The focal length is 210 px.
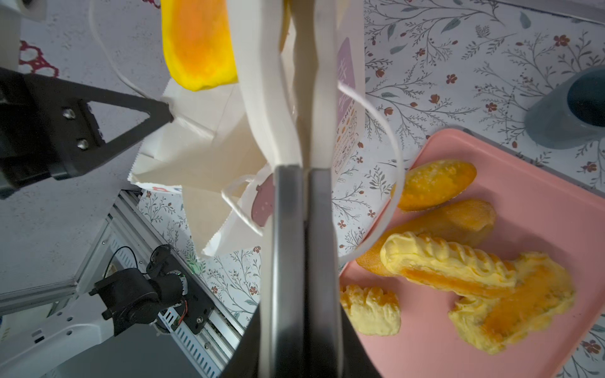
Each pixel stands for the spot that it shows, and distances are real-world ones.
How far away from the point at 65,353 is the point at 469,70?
2.378 ft

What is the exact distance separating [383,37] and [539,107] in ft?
0.862

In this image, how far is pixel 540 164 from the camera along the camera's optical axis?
0.305 meters

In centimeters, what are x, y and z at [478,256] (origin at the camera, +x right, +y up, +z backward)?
(20.6, -7.9, -24.5)

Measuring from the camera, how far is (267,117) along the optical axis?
61 mm

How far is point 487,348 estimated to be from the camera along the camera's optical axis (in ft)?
0.867

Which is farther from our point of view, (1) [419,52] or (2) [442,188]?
(1) [419,52]

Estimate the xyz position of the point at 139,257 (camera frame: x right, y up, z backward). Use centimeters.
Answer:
(-40.3, -17.3, -52.7)

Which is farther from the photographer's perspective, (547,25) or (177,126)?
(547,25)

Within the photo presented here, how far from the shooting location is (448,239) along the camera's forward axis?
27.9cm

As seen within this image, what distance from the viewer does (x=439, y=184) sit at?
293 millimetres

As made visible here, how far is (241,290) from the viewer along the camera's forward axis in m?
0.428

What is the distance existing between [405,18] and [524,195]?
34.6cm

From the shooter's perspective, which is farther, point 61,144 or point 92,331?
point 92,331

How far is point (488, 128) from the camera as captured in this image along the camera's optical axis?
0.331 meters

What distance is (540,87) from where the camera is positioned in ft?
1.040

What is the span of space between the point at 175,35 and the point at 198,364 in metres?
0.542
